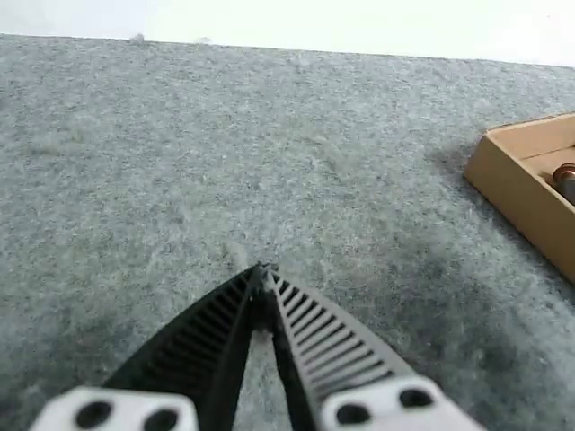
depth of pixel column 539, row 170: 0.34 meters
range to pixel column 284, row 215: 0.27 meters
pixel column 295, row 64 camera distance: 0.41 meters
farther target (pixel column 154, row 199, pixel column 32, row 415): pixel column 154, row 199
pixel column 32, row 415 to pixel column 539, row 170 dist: 0.38 meters
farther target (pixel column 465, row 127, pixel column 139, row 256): pixel column 465, row 127
